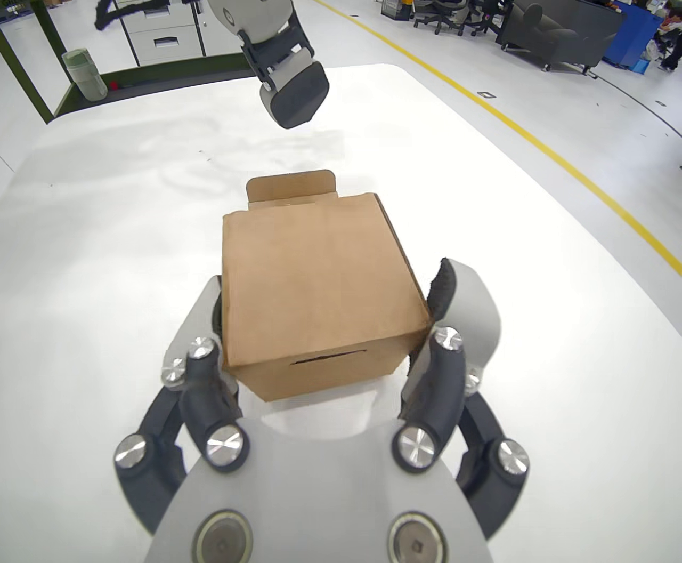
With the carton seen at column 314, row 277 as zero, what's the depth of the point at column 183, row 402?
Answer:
approx. -35 millimeters
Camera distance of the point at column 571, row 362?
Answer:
approx. 166 millimeters
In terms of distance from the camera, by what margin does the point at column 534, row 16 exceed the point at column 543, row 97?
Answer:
approx. 372 millimeters
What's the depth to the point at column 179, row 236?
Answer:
approx. 229 millimeters
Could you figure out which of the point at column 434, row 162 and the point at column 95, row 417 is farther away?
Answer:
the point at column 434, row 162
